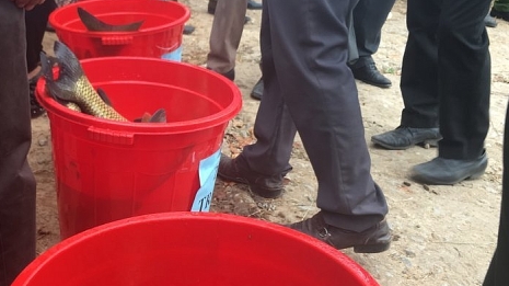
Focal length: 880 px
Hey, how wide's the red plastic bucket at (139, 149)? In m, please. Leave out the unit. 0.428
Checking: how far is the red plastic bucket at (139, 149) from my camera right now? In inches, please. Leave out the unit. 67.8
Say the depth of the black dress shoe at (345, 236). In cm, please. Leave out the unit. 207.0
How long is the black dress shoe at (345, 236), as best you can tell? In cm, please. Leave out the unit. 24.8
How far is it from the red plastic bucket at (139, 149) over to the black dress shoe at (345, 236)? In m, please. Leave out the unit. 0.626
